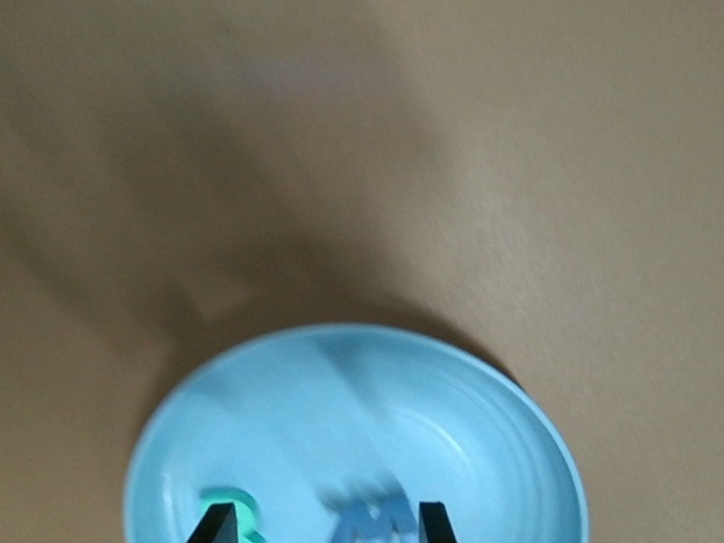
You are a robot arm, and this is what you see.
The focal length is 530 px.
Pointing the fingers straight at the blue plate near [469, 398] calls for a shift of 5.5 cm right and 2.6 cm up.
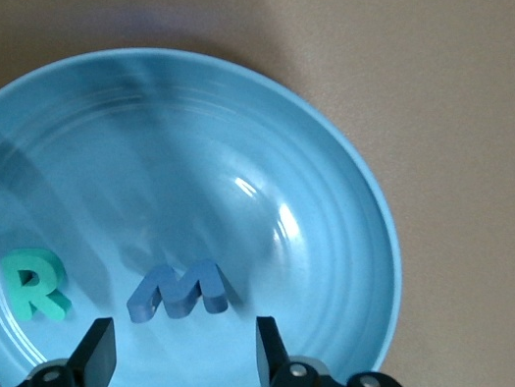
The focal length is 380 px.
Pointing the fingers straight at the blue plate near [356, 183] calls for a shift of 6.5 cm right and 6.6 cm up.
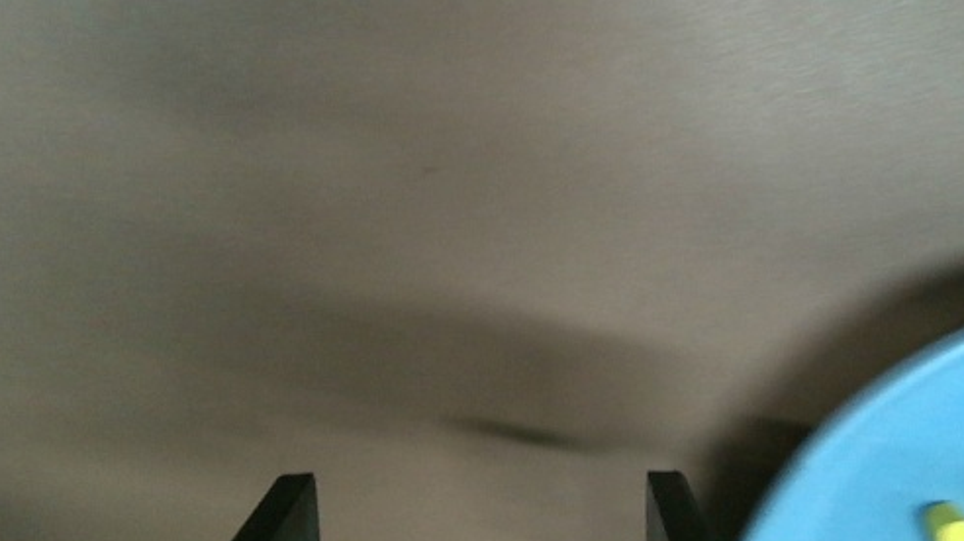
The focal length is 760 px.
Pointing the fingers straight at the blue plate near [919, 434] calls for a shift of 10.2 cm right and 0.8 cm up.
